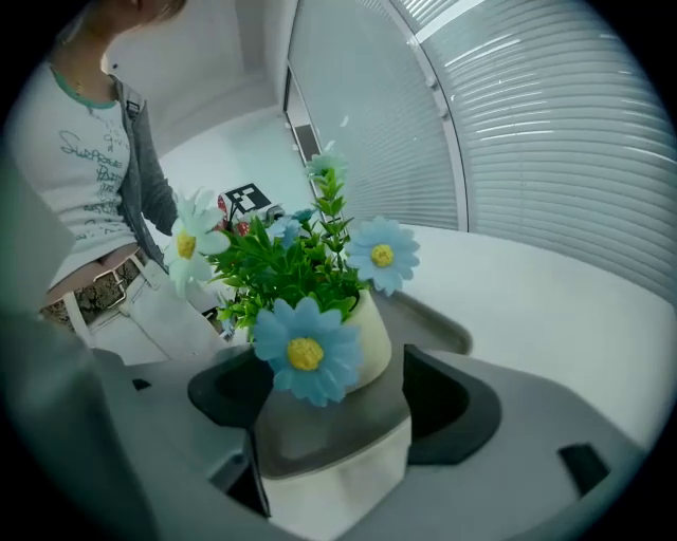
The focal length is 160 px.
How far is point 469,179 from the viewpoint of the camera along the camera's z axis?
0.36 meters

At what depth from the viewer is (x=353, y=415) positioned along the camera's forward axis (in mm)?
106

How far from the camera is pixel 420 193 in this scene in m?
0.56

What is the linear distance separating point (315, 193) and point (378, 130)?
1.75 metres

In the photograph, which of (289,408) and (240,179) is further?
(240,179)

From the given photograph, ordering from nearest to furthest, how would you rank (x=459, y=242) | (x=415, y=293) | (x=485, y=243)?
(x=415, y=293) → (x=485, y=243) → (x=459, y=242)

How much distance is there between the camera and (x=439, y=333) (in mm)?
149

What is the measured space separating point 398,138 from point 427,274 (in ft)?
1.89

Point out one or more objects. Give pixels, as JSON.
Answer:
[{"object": "pot", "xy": [364, 339]}]

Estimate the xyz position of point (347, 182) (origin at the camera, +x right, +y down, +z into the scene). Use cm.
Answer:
(6.4, -61.4, 105.2)

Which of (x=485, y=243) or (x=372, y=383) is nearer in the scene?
(x=372, y=383)

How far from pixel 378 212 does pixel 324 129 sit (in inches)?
30.91

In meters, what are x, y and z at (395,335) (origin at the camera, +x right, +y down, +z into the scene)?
(0.065, 0.077, 0.171)

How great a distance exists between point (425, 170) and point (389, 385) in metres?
0.64

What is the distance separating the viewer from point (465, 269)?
0.24m

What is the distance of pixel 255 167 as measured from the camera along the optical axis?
5.995 ft

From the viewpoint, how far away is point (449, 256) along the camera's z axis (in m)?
0.29

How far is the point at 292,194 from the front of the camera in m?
2.10
